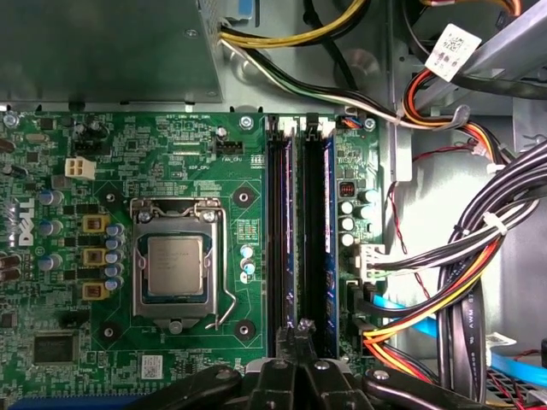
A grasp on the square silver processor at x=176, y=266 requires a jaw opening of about 3.0 cm.
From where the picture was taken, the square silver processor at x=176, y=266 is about 18.6 cm away.
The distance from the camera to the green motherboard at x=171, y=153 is 19.4 cm.
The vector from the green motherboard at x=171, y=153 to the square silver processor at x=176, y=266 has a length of 6.5 cm.
